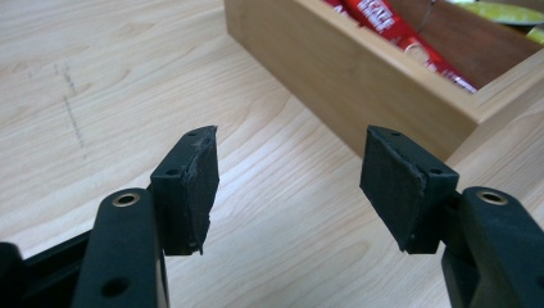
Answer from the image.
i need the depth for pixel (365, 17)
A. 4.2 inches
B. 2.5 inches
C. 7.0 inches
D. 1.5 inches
C

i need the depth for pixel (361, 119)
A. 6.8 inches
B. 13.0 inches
A

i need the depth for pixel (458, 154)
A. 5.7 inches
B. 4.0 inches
A

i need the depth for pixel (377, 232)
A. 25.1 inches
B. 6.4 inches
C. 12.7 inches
B

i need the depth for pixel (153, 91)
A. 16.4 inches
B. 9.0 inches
B

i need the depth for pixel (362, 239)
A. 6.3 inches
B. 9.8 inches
A

